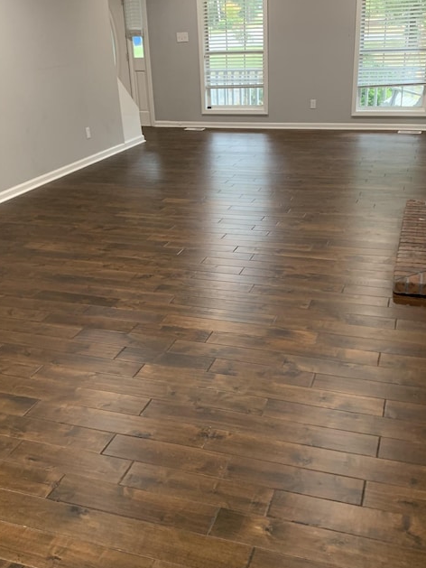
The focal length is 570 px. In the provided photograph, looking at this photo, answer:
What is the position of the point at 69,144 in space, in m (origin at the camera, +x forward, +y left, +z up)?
(6.13, 1.55, 1.52)

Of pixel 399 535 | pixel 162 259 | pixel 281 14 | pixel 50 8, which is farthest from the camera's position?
pixel 281 14

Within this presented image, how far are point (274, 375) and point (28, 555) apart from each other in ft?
3.77

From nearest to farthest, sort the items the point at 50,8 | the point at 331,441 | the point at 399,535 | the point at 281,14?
the point at 399,535 < the point at 331,441 < the point at 50,8 < the point at 281,14

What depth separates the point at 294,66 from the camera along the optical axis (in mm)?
7750

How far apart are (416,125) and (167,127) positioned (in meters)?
3.65

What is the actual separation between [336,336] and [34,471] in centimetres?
143

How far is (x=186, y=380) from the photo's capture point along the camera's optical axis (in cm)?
238

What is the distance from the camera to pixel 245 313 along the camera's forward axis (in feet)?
9.59

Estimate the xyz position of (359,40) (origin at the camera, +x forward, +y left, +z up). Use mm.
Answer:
(7381, -1958, 3253)

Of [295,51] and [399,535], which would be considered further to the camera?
[295,51]

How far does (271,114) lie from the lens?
26.7ft

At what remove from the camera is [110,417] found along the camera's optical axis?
2189 mm

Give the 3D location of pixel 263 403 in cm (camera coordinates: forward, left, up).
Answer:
(221, -20, -46)

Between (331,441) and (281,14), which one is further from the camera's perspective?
(281,14)

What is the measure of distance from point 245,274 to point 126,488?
1752 millimetres

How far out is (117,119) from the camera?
6.95 meters

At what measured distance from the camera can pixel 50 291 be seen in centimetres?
328

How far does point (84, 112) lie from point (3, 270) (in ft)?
10.7

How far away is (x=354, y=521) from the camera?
167 centimetres

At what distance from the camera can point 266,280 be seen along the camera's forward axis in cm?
329

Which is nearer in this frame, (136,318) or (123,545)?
(123,545)

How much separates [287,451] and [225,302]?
3.99ft
